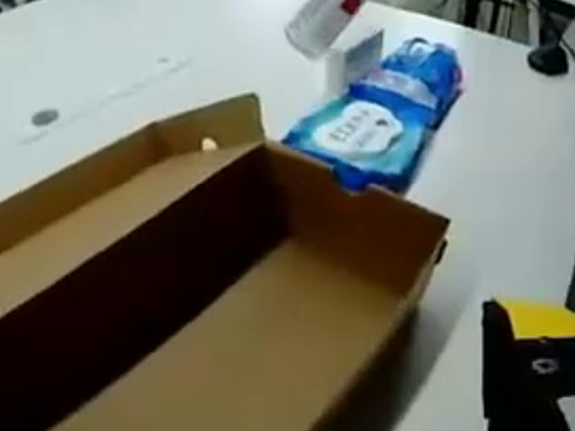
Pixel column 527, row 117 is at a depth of 54 centimetres.
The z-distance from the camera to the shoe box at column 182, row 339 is 31 centimetres.
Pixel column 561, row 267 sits 36 centimetres from the camera.
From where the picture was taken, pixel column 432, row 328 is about 32 centimetres away.
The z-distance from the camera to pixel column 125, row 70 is 61 centimetres.
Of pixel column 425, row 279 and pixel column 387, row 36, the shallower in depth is pixel column 425, row 279.
